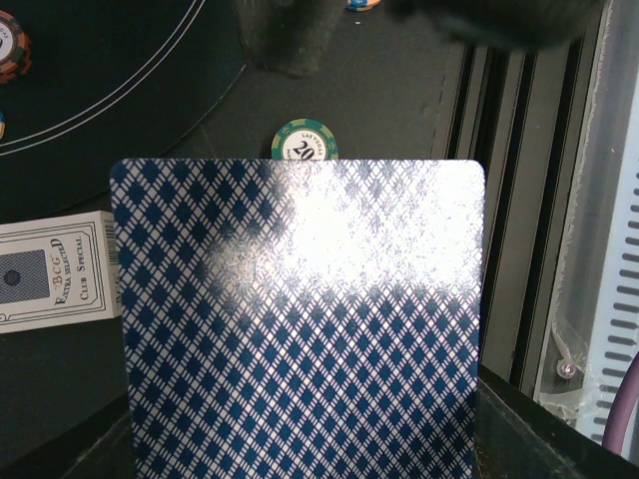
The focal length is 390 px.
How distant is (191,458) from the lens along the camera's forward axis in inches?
2.56

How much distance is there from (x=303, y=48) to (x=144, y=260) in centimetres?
6.2

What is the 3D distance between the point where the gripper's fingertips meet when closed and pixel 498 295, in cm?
20.1

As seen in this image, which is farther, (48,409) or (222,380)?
(48,409)

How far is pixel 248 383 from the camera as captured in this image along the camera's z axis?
0.217 feet

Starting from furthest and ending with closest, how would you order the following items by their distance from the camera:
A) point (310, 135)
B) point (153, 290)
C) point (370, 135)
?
point (370, 135), point (310, 135), point (153, 290)

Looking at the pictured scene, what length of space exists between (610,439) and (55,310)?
29.2 centimetres

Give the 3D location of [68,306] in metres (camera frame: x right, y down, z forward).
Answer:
(-0.149, 0.038, 0.229)

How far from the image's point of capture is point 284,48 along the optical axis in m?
0.09

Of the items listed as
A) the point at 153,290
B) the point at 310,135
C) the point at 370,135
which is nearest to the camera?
the point at 153,290

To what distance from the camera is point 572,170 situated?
26.1 centimetres

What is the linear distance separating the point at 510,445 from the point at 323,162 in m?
0.06

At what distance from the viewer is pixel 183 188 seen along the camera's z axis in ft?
0.20

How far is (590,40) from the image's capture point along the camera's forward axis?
0.26 meters

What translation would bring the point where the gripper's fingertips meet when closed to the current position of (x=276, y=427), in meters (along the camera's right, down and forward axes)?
(-0.008, -0.001, -0.029)

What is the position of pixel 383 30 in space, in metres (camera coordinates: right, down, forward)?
(0.043, -0.142, 0.261)

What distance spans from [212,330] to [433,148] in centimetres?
23.0

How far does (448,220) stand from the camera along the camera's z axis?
70 millimetres

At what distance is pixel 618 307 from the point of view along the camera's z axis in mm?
259

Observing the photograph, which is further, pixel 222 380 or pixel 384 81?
pixel 384 81

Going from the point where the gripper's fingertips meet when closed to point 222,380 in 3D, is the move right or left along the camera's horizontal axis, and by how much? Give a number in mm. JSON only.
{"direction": "left", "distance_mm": 17}

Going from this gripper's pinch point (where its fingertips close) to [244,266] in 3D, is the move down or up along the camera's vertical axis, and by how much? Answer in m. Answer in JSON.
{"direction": "up", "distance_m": 0.029}

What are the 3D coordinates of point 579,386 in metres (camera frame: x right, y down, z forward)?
(0.171, 0.095, 0.255)

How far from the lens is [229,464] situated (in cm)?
6.6

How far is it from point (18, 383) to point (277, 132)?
0.23 m

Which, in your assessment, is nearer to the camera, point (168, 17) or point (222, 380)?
point (222, 380)

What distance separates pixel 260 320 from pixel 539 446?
0.05 m
